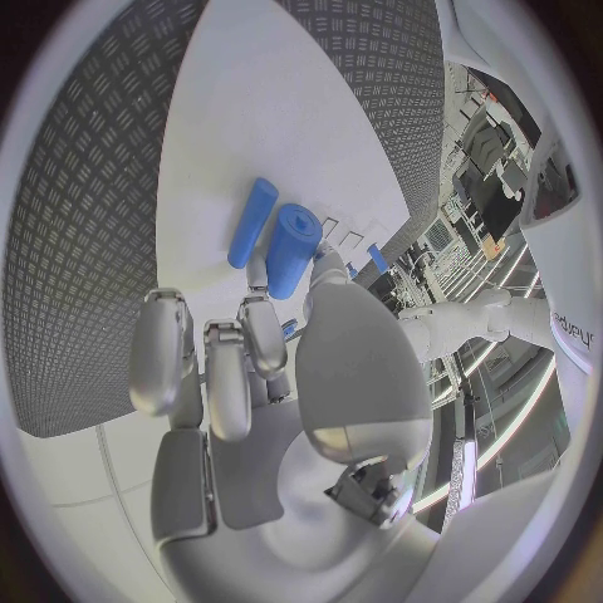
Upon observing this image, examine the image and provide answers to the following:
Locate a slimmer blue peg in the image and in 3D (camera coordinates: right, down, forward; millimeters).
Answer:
(251, 222), at (-25, -35, 89)

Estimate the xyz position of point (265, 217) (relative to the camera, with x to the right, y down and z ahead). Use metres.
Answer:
(-0.017, -0.038, 0.091)

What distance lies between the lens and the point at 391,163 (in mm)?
135

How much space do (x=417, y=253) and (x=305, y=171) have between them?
31.32 inches

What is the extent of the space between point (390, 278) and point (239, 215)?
1782 mm

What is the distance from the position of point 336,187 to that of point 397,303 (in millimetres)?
1709

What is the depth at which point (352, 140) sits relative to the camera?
0.09m

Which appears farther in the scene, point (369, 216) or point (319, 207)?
point (369, 216)

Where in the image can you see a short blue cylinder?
(292,249)

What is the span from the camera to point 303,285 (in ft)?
0.77

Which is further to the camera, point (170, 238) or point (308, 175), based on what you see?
point (308, 175)

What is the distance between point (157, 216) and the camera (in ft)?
0.21

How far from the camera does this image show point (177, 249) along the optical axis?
8.7 centimetres

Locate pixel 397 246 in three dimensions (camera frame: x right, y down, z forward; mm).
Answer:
(290, -123, 426)

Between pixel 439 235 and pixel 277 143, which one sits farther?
pixel 439 235

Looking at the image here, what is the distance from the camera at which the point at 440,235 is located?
1993 millimetres

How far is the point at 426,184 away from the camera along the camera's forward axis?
0.22m

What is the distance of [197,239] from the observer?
91mm

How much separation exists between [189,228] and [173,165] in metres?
0.03
